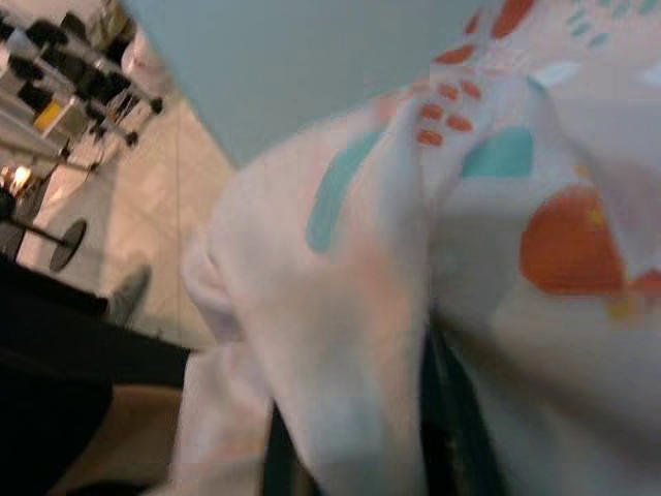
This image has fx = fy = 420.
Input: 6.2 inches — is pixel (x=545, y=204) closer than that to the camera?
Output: Yes
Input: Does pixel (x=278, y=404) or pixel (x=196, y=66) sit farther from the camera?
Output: Pixel (x=196, y=66)
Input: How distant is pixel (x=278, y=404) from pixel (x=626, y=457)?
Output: ~3 inches
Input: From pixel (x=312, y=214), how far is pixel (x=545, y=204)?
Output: ~2 inches
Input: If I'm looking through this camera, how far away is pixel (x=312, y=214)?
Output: ~3 inches
